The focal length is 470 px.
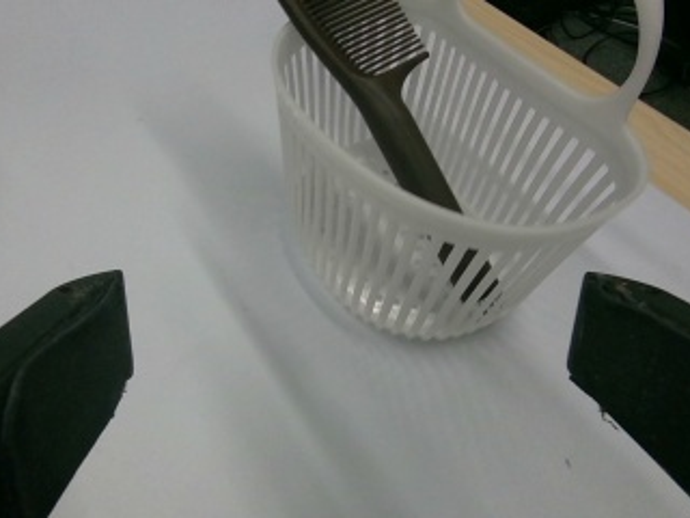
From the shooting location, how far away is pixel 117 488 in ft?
0.564

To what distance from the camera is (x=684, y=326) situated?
0.074 metres

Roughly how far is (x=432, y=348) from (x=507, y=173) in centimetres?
8.6

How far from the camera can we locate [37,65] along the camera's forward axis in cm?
30.6

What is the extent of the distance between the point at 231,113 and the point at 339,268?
151 mm

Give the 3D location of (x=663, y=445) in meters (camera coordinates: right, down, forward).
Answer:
(0.050, 0.030, 0.078)

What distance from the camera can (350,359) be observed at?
20.9 cm

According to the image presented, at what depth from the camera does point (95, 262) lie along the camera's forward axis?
0.226 m

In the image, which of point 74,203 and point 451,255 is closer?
point 451,255

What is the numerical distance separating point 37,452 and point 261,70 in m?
0.305

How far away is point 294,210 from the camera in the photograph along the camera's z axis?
208 millimetres

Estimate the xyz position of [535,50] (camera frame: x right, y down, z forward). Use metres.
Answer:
(0.152, -0.167, 0.386)

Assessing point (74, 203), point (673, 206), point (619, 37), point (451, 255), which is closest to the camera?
point (451, 255)

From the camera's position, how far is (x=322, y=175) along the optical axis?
16.4 centimetres

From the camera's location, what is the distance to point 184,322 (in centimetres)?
21.2

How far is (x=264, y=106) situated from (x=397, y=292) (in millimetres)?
171

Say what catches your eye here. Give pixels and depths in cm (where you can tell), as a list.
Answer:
- basket (458, 216)
- comb (391, 96): 19.5 cm

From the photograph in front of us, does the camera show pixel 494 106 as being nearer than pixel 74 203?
Yes
